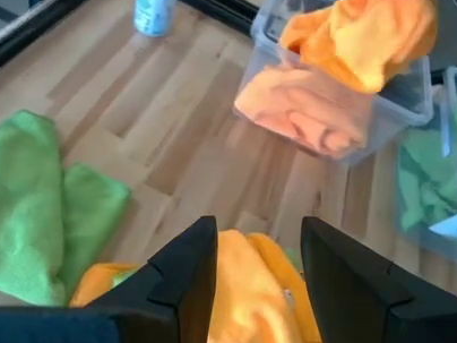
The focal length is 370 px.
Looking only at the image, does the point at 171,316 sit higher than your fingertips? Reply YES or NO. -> NO.
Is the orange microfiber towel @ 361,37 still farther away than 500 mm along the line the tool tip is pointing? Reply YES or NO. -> NO.
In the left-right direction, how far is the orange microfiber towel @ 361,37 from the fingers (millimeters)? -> 139 mm to the right.
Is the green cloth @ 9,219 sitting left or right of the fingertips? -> Left.
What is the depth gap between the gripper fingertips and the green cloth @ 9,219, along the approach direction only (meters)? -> 0.217 m.
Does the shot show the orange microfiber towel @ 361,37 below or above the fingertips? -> Above.
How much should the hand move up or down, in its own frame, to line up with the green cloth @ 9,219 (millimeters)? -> 107 mm down.
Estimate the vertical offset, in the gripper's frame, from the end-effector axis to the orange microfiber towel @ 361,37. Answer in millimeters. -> 57 mm up.
